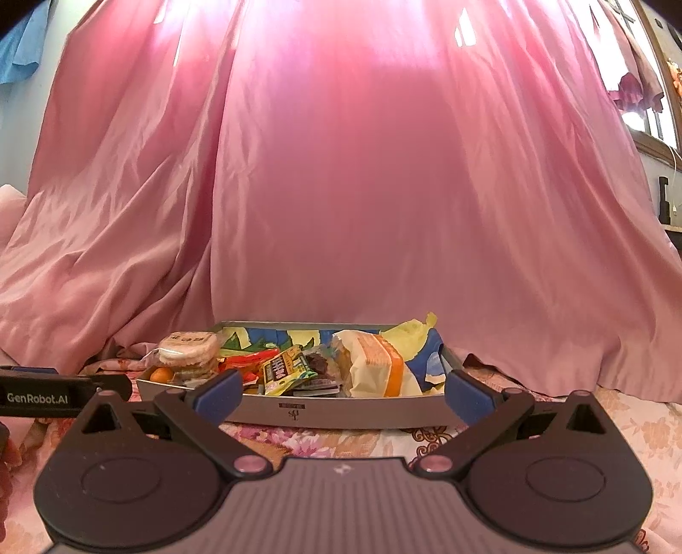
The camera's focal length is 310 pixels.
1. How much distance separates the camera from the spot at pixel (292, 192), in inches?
17.9 inches
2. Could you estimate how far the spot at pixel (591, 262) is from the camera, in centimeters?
39.7 centimeters
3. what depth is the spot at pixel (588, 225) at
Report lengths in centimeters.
39.0 centimeters
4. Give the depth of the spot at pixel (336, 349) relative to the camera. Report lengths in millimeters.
364 millimeters
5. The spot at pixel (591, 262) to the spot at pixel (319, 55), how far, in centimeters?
55.4 centimeters
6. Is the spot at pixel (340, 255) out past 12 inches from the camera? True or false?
true
